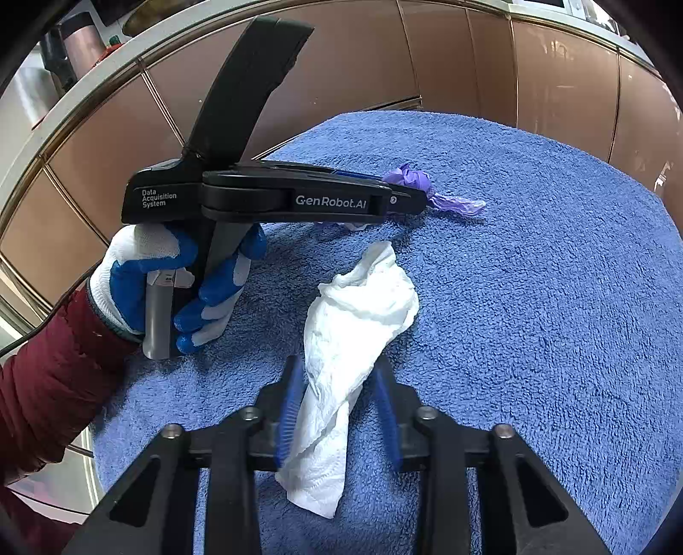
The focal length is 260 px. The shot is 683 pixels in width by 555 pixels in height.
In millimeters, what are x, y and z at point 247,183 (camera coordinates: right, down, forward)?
(-34, -43, 88)

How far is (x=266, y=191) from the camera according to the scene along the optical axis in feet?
0.296

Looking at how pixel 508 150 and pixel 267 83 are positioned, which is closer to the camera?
pixel 267 83

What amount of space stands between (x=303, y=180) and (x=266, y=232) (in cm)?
13.1

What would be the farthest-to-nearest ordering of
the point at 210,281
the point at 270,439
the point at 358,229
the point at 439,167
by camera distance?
the point at 439,167 > the point at 358,229 > the point at 210,281 > the point at 270,439

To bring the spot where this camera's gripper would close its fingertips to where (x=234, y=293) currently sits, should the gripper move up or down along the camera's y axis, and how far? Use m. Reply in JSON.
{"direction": "up", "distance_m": 0.039}

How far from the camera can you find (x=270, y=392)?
92 mm

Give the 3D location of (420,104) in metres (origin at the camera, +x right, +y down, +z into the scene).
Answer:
(0.226, -0.525, 0.544)

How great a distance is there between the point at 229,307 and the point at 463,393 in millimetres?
141

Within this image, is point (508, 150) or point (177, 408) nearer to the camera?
point (177, 408)

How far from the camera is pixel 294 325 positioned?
153 millimetres

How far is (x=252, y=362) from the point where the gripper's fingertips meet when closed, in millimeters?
53

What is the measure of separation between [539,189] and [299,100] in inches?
18.86

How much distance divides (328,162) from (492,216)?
7.29 inches

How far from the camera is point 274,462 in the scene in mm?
64

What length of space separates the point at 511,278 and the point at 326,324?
0.111 metres

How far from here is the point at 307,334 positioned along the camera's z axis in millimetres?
128

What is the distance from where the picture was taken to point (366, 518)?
83mm

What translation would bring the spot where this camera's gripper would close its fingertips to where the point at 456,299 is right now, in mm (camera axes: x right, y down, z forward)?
(65, -36, 5)

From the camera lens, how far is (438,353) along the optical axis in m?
0.120

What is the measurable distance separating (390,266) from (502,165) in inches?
7.16

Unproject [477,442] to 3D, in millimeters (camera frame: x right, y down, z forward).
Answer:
(45, 46, 66)

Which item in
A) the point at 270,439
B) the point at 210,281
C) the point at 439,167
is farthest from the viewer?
the point at 439,167

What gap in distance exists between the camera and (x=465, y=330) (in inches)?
4.82

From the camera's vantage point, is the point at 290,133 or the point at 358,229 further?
the point at 290,133

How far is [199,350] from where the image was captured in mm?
161

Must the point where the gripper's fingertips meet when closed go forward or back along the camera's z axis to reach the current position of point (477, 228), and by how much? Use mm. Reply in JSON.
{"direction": "forward", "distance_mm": 28}
